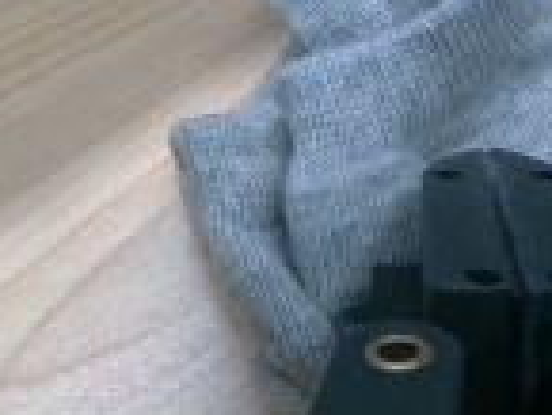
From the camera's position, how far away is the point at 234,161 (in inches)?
3.71

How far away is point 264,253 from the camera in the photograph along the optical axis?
0.298ft

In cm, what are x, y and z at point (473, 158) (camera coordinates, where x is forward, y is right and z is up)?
(9.5, 2.3, 0.6)

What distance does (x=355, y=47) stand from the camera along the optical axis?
0.098 m

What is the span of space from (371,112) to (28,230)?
6.0cm

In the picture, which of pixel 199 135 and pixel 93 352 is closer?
pixel 199 135

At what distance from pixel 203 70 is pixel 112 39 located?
18 millimetres

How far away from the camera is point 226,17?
15.3cm

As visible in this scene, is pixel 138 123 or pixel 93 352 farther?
pixel 138 123

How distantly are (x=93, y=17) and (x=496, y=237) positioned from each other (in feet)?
0.332

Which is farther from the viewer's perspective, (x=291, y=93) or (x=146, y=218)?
(x=146, y=218)

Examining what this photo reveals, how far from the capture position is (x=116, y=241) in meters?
0.129

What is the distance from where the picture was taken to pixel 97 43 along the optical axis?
151mm

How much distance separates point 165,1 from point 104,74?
2.0 centimetres

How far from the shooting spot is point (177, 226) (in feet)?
0.424

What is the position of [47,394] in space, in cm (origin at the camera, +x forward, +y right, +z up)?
(11.7, -3.0, -2.5)

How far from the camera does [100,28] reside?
15.3cm

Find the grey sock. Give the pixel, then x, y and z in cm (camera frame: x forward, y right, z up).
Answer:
(439, 100), at (10.1, 2.0, 1.3)
